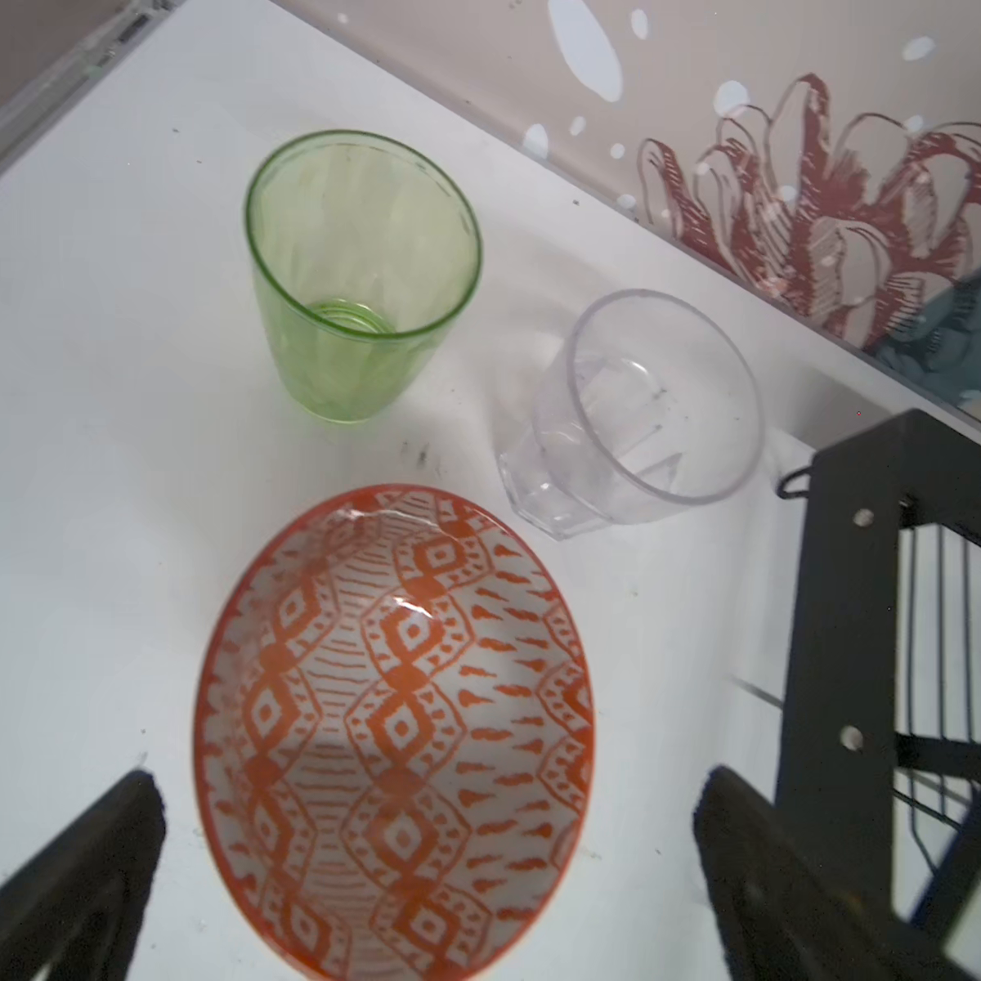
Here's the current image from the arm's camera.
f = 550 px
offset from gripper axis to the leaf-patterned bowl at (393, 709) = 9 millimetres left, 65 millimetres down
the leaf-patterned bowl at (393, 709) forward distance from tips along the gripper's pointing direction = 76 millimetres
